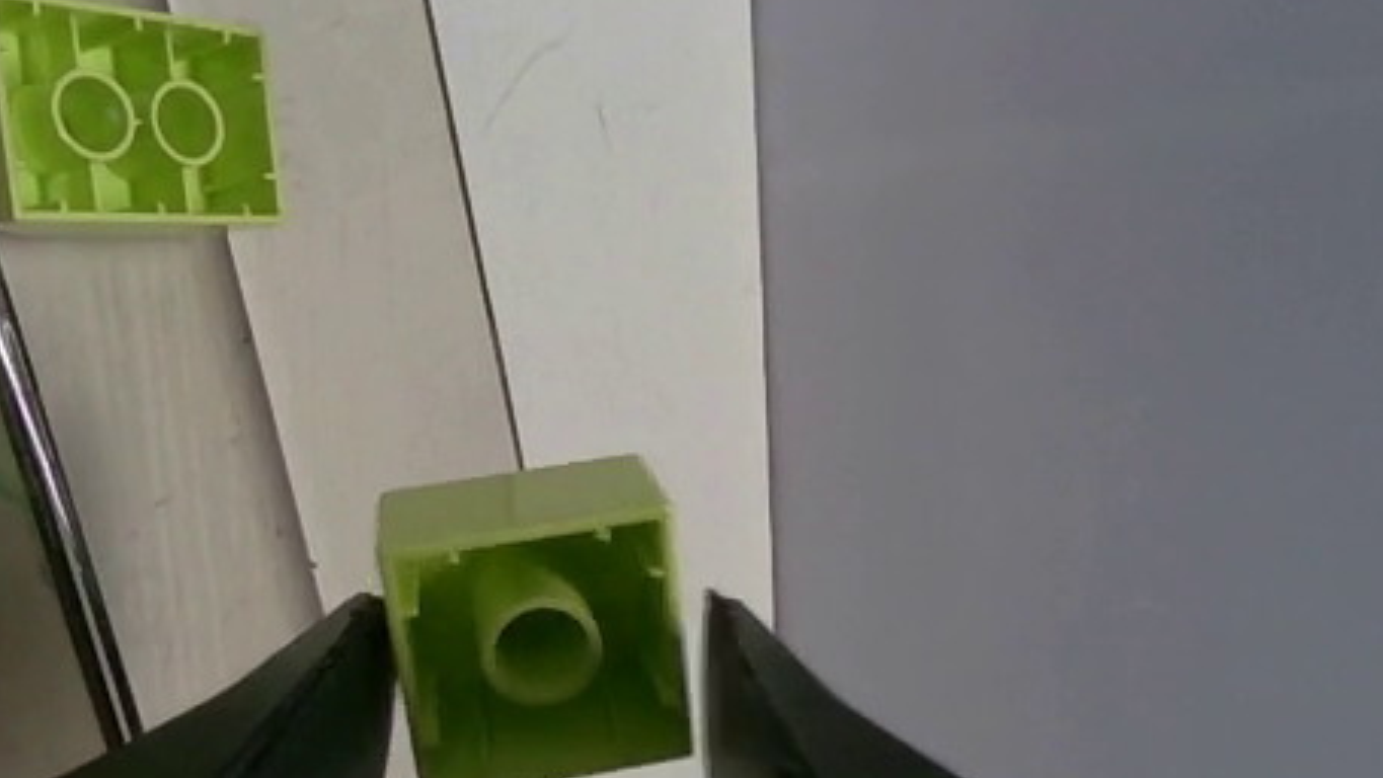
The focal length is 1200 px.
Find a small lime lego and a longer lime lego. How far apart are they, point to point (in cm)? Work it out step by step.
Small lime lego: at (536, 627), depth ≈ 14.1 cm
Longer lime lego: at (129, 107), depth ≈ 17.8 cm
Offset in the image plane ≈ 9.7 cm
Depth offset = 17.8 − 14.1 = 3.7 cm
Distance = √(offset in the image plane² + depth offset²) = √(9.7² + 3.7²) = 10.4 cm
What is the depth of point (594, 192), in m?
0.309
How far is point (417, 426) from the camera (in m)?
0.261
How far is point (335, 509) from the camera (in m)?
0.239
